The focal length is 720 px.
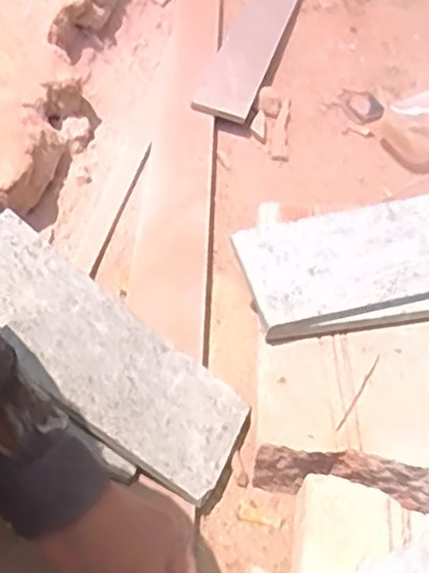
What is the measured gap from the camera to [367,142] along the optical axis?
2.632 feet

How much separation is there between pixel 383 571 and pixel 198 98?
1.744 ft

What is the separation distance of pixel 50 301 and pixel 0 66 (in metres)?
0.32

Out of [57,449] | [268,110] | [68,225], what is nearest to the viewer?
[57,449]

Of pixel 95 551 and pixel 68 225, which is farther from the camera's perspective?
pixel 68 225

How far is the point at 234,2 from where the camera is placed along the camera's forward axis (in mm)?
939

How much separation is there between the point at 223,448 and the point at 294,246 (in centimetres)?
17.3

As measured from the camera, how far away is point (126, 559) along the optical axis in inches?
15.92

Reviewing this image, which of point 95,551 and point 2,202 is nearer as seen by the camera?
point 95,551

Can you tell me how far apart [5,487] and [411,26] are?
787mm

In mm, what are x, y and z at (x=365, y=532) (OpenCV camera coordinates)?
(100, 163, 469)

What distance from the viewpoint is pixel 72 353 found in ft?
1.73

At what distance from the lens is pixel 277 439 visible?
0.51m

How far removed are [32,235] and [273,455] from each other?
250 millimetres

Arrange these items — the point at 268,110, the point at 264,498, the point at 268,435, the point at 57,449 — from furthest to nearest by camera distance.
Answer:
1. the point at 268,110
2. the point at 264,498
3. the point at 268,435
4. the point at 57,449

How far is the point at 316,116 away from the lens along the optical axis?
82.4 cm

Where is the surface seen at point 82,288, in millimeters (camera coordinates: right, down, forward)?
(-102, 1, 555)

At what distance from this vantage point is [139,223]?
703 mm

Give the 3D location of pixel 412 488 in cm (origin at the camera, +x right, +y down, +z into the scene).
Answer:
(14.8, 15.0, 53.0)

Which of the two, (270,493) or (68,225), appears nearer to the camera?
(270,493)

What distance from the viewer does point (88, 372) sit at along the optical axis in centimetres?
53.0

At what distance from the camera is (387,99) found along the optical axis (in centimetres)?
83.4

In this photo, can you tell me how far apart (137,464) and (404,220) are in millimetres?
299
